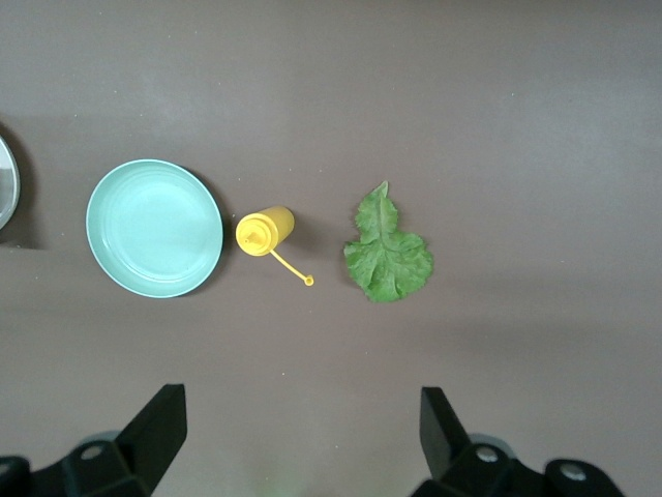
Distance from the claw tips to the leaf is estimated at 42.0 cm.
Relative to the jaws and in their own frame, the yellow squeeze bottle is 6.0 cm to the left, 5.2 cm up and 27.6 cm forward.
